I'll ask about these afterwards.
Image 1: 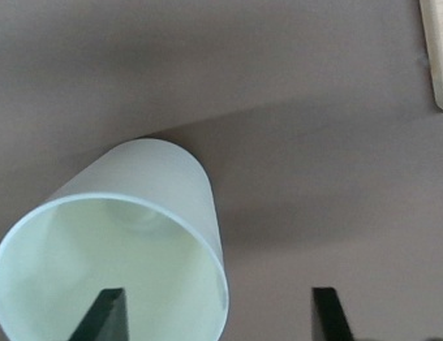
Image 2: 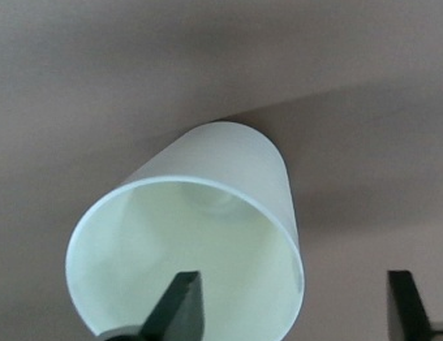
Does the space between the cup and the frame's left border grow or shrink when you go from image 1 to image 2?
grow
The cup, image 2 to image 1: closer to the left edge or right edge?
left edge
